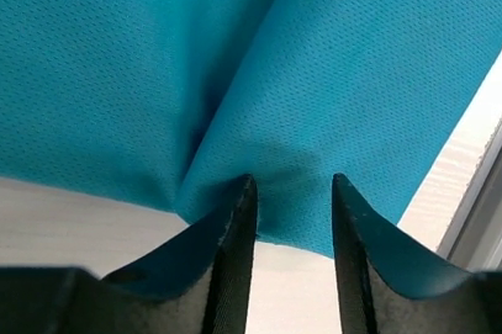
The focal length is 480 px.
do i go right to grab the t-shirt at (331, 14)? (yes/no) Yes.
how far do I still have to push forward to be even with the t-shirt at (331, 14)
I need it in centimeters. Measured along the approach axis, the fingertips are short of the t-shirt at (331, 14) by 2.9 cm.
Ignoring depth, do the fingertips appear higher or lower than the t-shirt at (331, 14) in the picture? The fingertips are lower in the picture.
